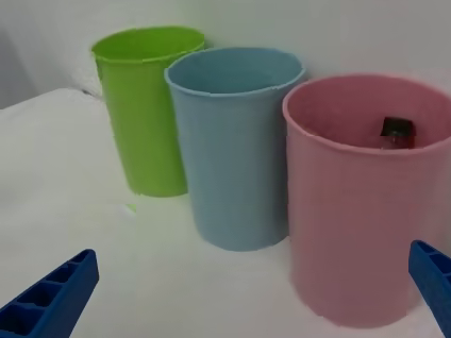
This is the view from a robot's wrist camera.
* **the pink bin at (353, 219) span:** 260 mm
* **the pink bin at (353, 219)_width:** 150 mm
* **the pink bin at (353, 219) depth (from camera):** 364 mm
